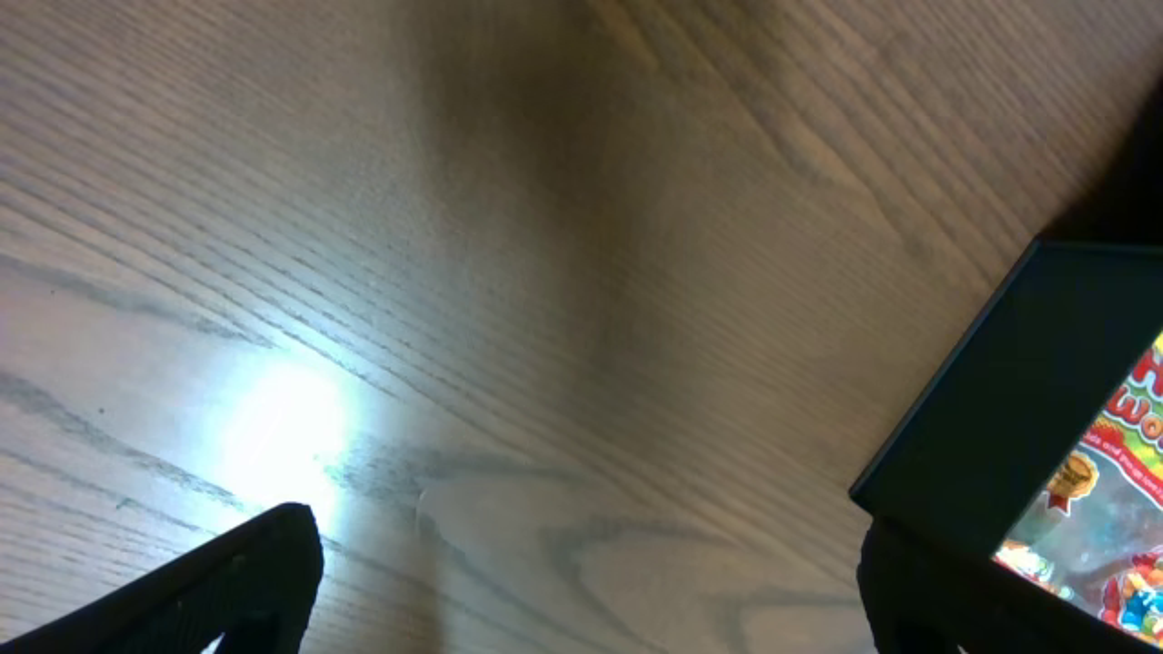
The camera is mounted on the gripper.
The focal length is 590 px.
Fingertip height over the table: 17.4 cm.
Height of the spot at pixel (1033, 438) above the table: 5.5 cm.
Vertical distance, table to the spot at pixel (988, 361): 1.8 cm.
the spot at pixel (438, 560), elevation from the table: 0.0 cm.
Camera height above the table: 25.7 cm.
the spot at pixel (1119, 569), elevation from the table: 5.7 cm.
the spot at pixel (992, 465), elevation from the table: 5.0 cm.
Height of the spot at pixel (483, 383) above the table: 0.0 cm.
